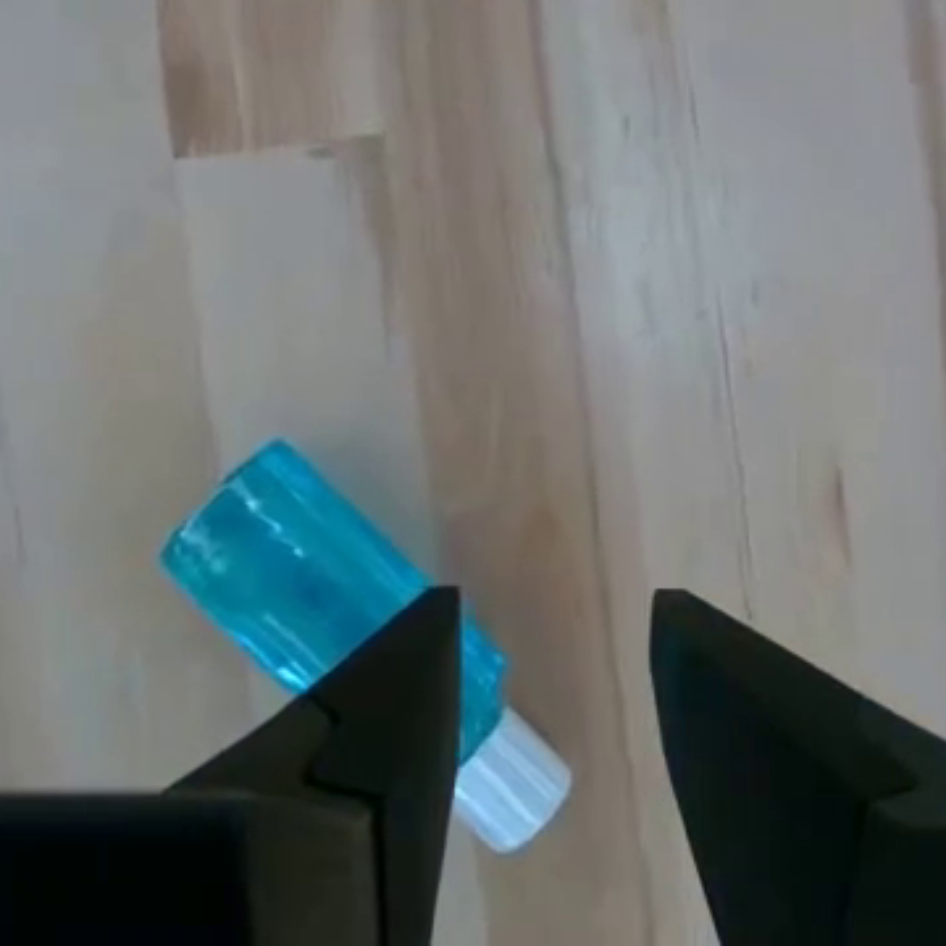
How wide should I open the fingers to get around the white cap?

2.1 cm

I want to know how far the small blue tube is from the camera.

16.1 cm

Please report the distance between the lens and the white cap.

16.4 cm

